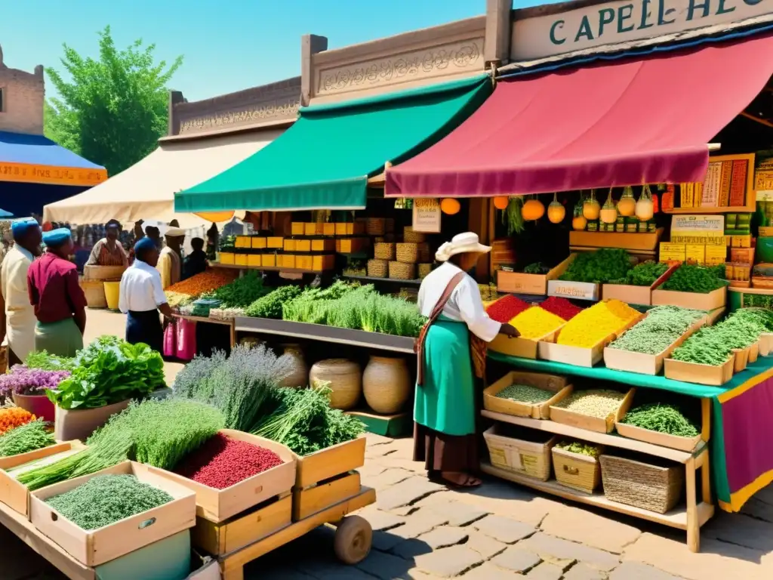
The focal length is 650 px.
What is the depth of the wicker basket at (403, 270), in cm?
767.6
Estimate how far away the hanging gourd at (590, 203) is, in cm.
584.4
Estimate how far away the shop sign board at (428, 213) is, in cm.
686.3
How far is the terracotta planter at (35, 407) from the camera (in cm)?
422.3
